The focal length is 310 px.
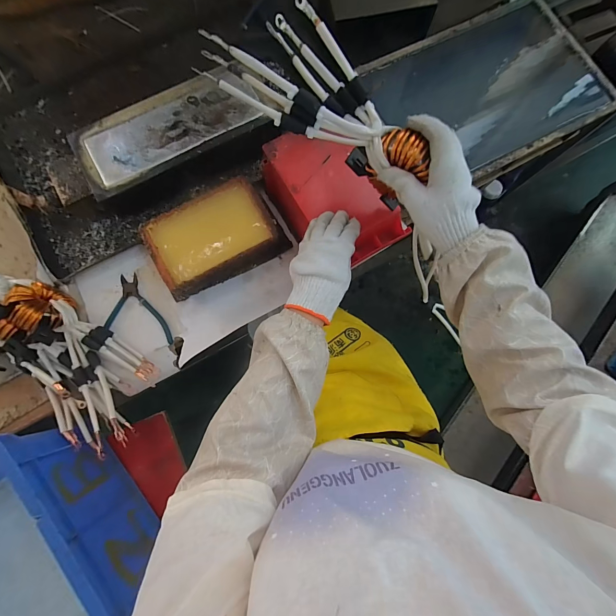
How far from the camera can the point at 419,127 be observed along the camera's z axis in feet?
1.110

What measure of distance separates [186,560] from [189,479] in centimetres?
8.7

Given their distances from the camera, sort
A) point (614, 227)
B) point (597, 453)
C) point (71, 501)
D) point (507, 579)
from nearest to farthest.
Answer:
point (507, 579), point (597, 453), point (71, 501), point (614, 227)

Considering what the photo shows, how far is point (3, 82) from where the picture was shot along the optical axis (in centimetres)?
64.2

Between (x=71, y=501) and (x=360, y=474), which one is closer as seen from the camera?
(x=360, y=474)

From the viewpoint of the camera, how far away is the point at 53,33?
0.661 meters

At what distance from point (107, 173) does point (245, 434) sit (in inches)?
19.06

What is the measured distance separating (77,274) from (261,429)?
1.544 feet

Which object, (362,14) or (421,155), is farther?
(362,14)

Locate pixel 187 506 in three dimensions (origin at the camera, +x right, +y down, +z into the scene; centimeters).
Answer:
(-10.9, 17.9, 28.1)

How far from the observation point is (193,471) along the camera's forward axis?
1.051 feet

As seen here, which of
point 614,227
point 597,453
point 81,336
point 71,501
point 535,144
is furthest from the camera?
point 614,227

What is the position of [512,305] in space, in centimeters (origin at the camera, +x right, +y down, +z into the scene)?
(21.3, -0.3, 33.0)

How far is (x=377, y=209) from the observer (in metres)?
0.481

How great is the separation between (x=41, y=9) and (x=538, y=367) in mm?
1161

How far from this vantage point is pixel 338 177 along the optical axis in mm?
488

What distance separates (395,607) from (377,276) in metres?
1.276

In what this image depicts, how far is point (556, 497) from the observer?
267mm

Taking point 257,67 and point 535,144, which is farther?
point 535,144

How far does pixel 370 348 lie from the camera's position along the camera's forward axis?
0.559 m

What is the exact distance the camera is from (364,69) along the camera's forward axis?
0.592 metres

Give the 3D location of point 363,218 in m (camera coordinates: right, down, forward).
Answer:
(0.083, -0.137, 0.474)

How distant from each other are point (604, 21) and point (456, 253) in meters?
2.276
